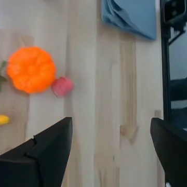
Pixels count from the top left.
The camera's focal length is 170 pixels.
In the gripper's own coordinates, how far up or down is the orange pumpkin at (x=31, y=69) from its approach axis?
0.020m up
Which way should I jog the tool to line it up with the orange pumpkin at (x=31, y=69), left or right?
left
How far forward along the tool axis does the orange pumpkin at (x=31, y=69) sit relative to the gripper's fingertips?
0.078m
